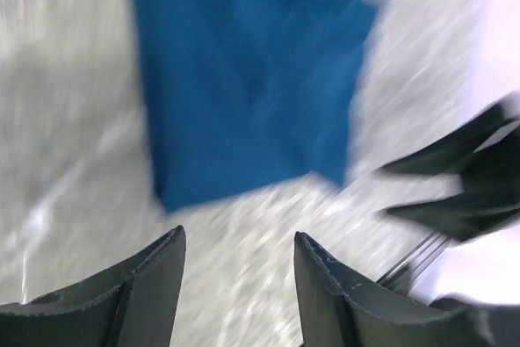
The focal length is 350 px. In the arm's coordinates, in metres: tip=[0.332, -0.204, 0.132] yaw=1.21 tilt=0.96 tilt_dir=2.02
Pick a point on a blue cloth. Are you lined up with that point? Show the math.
Blue cloth: pixel (250, 67)
Where the gripper would land, going straight down: (125, 192)
Offset right in the image ≈ 0.099 m
Offset up in the image ≈ 0.086 m
Image right, in the arm's axes = (cos(yaw), sin(yaw)) = (cos(1.21), sin(1.21)) = (0.353, 0.936)
Image up, in the arm's axes = (-sin(yaw), cos(yaw)) = (-0.936, 0.353)
Move = offset right · image right + offset up · image up = 0.099 · (0.353, 0.936) + 0.086 · (-0.936, 0.353) = (-0.046, 0.123) m
New position = tip + move = (0.332, -0.204) + (-0.046, 0.123) = (0.286, -0.081) m
Distance to move = √((-0.046)² + 0.123²) = 0.131 m
Lined up (within 0.02 m)? 0.131 ≥ 0.02, so no
